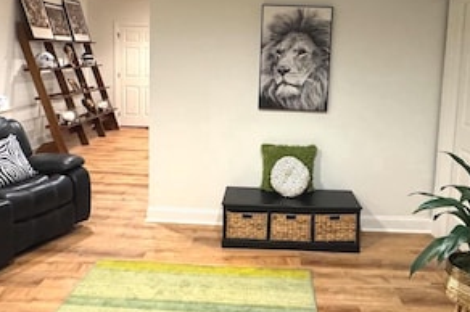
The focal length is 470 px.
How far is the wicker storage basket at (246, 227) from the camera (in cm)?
368.9
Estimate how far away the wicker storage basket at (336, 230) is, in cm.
367.0
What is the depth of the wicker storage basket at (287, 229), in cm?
368.2
